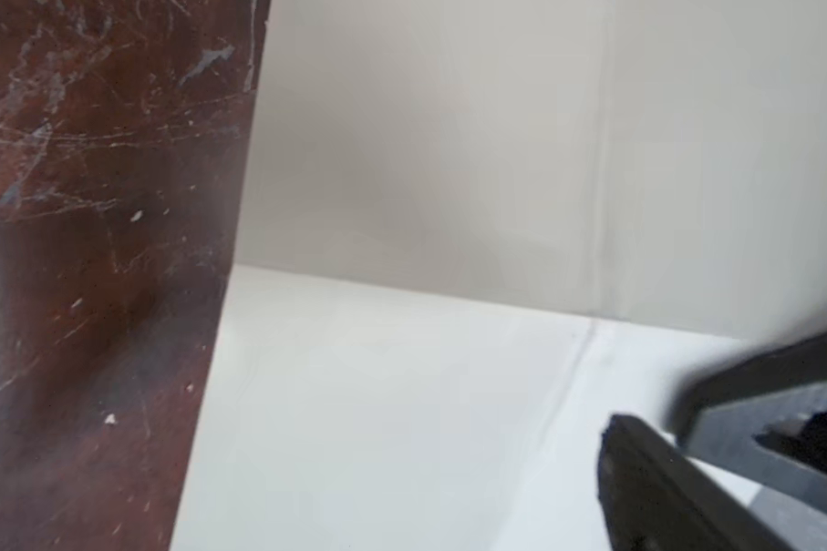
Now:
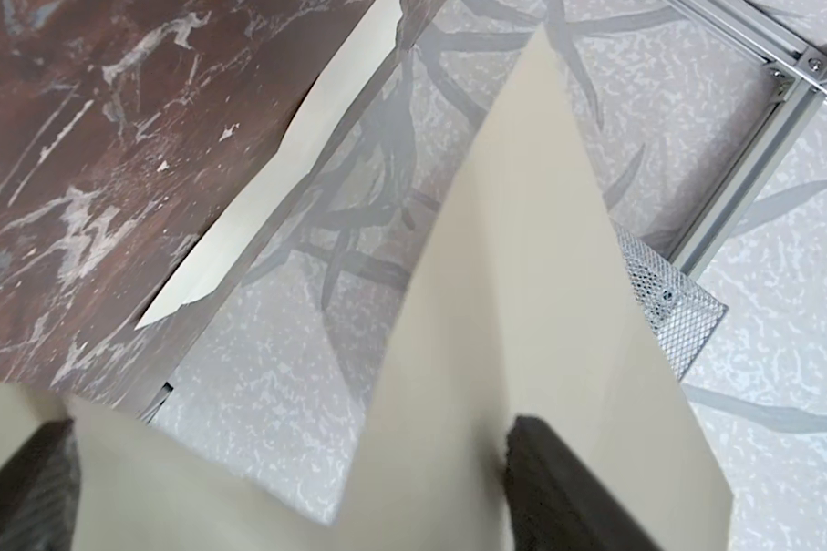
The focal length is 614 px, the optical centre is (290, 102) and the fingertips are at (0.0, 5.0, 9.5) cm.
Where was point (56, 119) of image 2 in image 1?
out of view
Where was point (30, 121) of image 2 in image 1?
[238, 1]
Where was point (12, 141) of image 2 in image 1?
[234, 20]
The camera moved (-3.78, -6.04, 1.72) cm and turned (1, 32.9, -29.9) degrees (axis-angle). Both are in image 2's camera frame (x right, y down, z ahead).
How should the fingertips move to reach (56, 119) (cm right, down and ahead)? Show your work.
Match in image 1: out of view, so can't triangulate
Depth ≈ 14.7 cm
Right of the camera = (x - centre x) * depth / focal length = (56 - 290) * 14.7 / 614 = -5.6 cm
Down from the camera = (y - centre y) * depth / focal length = (119 - 102) * 14.7 / 614 = 0.4 cm
Offset = (right, down, depth) - fingertips = (-5.6, 0.4, 14.7) - (0.0, 5.0, 9.5) = (-5.6, -4.6, 5.2) cm
Between the fingers? no
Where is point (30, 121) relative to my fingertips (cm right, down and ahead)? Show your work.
Match in image 1: (238, 1)
Lens distortion: small
Without the rotation = (238, 1) rotated by (-1, -32.9, 29.9) degrees = (-87, -129)
Shift in y = -129 - 121 = -250 px
Pixels from centre = -129 - 102 = -231 px
Depth = (focal length * move down - pixels from centre * move ahead) / shift = (614 * (-6.04) - (-231) * 1.72) / (-250) = (-3708.56 - (-397.32)) / (-250) = -3311.24 / (-250) = 13.2 cm
Right of the camera = (x - centre x) * depth / focal length = (30 - 290) * 13.2 / 614 = -5.6 cm
Down from the camera = (y - centre y) * depth / focal length = (121 - 102) * 13.2 / 614 = 0.4 cm
Offset = (right, down, depth) - fingertips = (-5.6, 0.4, 13.2) - (0.0, 5.0, 9.5) = (-5.6, -4.6, 3.7) cm
Between the fingers? no
